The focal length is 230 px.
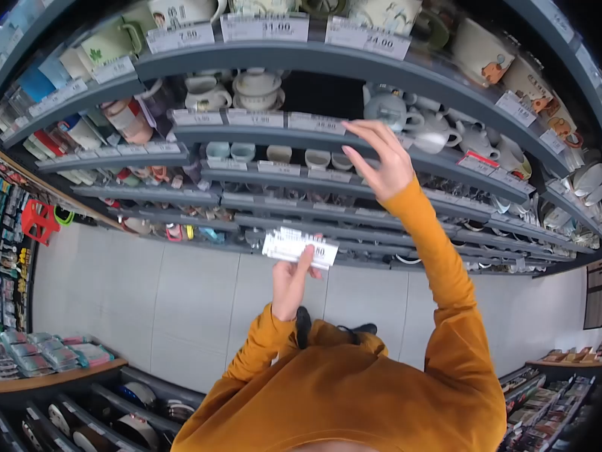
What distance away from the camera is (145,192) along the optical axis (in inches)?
27.80

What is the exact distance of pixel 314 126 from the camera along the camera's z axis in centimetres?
37.3

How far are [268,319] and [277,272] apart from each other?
0.078 meters

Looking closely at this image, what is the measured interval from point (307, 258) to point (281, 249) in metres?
0.041

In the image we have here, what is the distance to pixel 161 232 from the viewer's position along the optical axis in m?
1.386

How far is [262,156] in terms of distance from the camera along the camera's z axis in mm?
546

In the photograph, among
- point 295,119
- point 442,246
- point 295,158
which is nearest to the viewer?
point 442,246

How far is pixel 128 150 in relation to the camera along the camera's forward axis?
0.451 m

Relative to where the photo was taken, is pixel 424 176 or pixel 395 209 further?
pixel 424 176

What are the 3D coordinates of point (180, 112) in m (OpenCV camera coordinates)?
(-0.215, -0.209, 0.342)

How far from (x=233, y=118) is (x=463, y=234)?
0.917 meters

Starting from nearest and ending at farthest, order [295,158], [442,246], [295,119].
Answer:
[442,246] → [295,119] → [295,158]

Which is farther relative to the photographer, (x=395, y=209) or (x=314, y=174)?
(x=314, y=174)

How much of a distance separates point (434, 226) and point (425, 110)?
0.238 metres

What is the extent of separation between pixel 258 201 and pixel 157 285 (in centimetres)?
126.1

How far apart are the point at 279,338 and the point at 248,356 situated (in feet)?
0.254

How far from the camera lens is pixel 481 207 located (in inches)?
21.16

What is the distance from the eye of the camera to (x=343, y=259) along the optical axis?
139.5 centimetres

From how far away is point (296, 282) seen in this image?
337 mm

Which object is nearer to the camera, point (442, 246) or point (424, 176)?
point (442, 246)

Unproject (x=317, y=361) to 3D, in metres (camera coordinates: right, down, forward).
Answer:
(0.033, 0.239, 0.360)

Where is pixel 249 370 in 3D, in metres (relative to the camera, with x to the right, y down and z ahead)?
(-0.090, 0.262, 0.352)

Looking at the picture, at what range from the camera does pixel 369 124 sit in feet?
0.936
